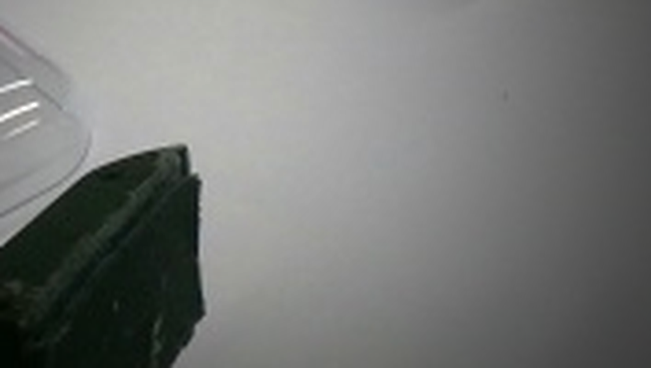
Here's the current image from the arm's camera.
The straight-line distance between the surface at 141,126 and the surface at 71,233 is 18.3 centimetres.
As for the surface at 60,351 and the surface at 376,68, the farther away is the surface at 376,68.
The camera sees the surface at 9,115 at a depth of 25.6 centimetres.
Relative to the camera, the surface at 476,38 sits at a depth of 29.2 centimetres.
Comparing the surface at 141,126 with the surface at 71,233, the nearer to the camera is the surface at 71,233.
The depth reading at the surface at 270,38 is 29.1 centimetres.
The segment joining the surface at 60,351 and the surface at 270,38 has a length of 23.0 centimetres.
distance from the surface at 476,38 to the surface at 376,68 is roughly 4.2 centimetres
